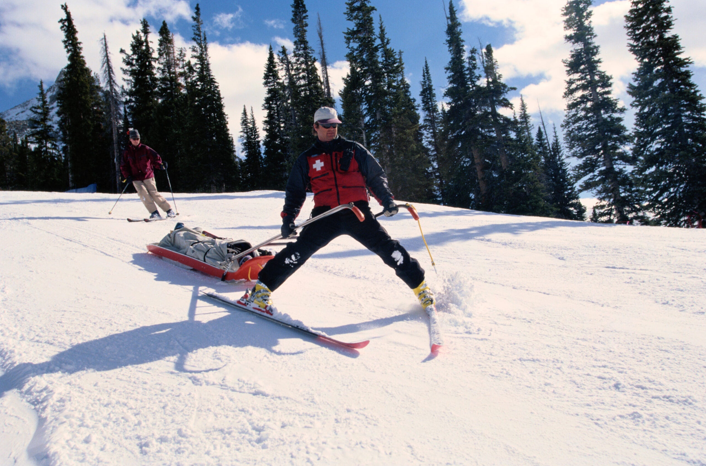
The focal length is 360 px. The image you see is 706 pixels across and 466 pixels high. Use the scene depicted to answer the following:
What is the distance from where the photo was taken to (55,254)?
4618mm

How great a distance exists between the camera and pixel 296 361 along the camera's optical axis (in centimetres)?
222

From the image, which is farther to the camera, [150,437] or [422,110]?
[422,110]

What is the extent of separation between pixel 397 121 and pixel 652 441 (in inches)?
1075

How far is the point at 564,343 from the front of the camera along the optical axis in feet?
7.70

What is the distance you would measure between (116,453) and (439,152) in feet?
128

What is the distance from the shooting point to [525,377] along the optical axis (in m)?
1.98

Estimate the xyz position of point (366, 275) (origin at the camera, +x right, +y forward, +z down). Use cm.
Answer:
(17, 435, 51)

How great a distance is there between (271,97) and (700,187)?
36.4 m

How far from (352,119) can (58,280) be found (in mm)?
26741

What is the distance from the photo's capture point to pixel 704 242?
204 inches

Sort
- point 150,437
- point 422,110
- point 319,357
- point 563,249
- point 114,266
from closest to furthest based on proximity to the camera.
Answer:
point 150,437, point 319,357, point 114,266, point 563,249, point 422,110

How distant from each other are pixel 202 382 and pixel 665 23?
26856mm

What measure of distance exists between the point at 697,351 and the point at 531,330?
879 mm

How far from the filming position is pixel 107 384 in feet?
6.26

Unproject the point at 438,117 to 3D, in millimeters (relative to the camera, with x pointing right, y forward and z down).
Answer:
(9955, 42398, -13451)

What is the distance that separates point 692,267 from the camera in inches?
159

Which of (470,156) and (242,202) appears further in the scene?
(470,156)

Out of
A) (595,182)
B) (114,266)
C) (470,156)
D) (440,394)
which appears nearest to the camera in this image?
(440,394)

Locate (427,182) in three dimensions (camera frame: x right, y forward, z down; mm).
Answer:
(5670, 27651, -3819)

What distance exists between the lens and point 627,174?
68.5 feet

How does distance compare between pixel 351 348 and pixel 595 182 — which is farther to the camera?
pixel 595 182

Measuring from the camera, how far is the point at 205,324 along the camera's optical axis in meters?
2.76
